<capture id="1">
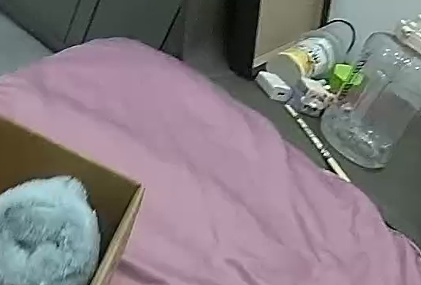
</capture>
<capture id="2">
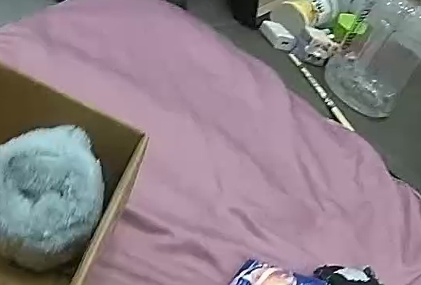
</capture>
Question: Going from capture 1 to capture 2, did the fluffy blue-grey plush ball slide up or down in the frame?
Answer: Up

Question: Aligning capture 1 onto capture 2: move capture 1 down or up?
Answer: Up

